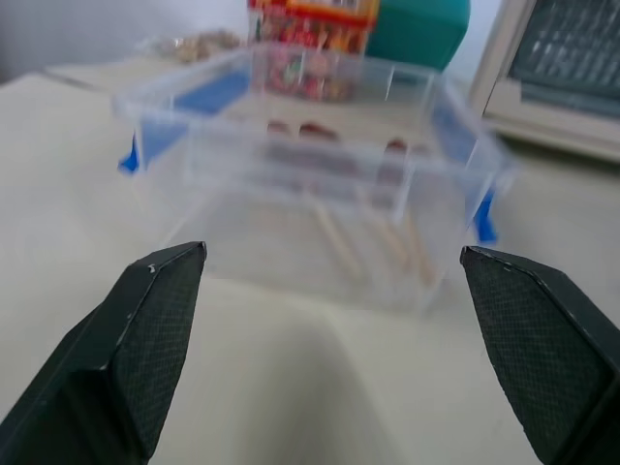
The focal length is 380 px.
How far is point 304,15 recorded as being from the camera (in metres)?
0.37

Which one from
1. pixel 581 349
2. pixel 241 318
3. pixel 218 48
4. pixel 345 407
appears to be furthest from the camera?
pixel 218 48

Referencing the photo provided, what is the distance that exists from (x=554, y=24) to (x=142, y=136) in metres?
0.45

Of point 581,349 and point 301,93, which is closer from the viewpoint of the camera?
point 581,349

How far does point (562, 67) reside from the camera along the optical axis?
1.330 feet

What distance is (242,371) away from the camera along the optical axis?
12.1cm

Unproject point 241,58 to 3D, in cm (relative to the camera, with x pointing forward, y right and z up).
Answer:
(24.5, -4.3, 11.4)

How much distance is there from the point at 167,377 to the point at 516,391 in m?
0.07

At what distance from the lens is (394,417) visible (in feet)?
0.38

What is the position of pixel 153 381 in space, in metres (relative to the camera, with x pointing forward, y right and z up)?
(0.070, -0.028, -0.027)

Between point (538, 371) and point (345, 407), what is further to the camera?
point (345, 407)

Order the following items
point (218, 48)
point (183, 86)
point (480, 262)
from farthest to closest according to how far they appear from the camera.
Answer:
point (218, 48) → point (183, 86) → point (480, 262)

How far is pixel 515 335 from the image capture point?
77 millimetres

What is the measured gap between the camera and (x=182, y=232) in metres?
0.18

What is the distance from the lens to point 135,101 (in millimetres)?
135

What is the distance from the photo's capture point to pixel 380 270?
164 millimetres

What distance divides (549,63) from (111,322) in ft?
1.63

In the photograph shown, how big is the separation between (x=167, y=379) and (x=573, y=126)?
36.3 cm

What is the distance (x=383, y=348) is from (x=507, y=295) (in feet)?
0.21

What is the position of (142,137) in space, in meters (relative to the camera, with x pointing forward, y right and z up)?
(0.136, -0.059, 0.035)

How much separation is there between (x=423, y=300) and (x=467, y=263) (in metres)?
0.06

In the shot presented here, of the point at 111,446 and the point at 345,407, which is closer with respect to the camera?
the point at 111,446

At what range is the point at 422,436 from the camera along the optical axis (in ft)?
0.36
